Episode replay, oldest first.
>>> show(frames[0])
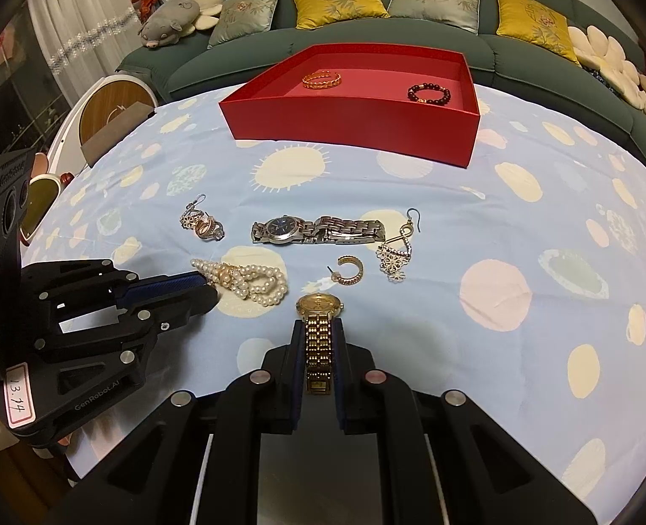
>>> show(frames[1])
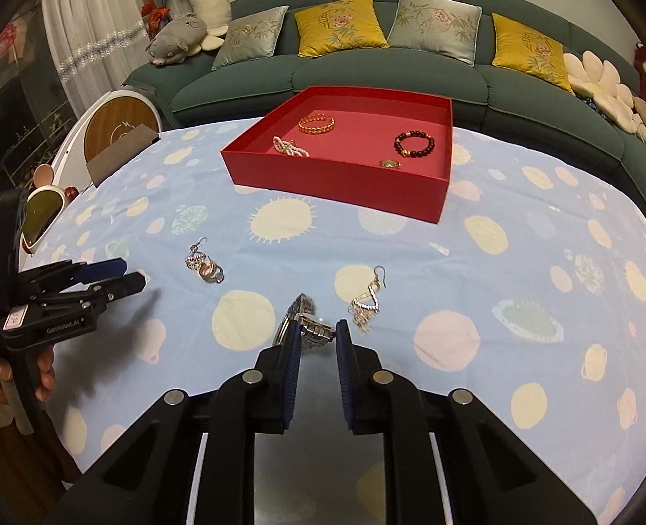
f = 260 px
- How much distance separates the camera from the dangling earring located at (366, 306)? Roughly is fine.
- Roughly 7 in from the viewpoint.
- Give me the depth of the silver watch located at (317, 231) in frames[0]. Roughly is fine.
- Roughly 6 in from the viewpoint.
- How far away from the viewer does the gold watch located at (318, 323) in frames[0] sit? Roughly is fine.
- 5 in.
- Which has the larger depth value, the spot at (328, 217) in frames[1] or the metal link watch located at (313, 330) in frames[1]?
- Looks like the spot at (328, 217) in frames[1].
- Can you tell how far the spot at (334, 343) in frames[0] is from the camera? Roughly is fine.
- 4 in from the camera.
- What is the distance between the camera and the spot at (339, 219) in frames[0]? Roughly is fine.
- Roughly 7 in.
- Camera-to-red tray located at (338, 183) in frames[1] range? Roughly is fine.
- Roughly 9 in from the viewpoint.
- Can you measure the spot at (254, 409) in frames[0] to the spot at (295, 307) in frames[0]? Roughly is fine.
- I get 3 in.
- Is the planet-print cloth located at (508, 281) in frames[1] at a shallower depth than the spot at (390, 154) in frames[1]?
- yes
